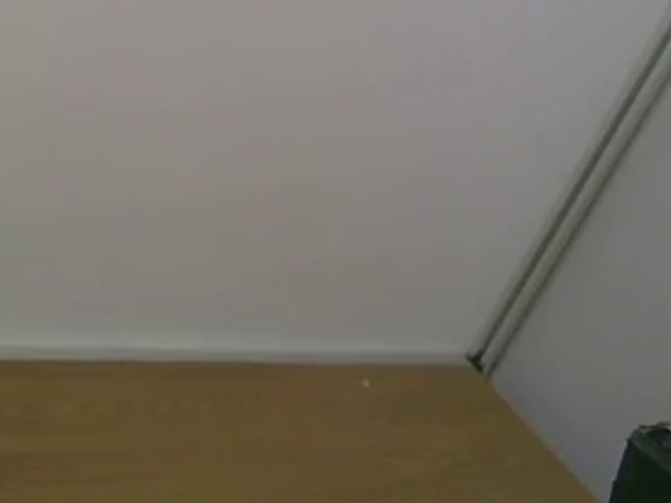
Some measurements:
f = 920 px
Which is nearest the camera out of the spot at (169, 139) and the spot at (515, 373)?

the spot at (169, 139)

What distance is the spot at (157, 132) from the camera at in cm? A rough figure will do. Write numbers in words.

seventy-one centimetres

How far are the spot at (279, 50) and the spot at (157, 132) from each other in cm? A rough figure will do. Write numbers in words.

twelve centimetres

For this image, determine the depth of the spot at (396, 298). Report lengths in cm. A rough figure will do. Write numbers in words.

ninety-nine centimetres

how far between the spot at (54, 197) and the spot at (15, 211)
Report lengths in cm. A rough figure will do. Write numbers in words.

three centimetres

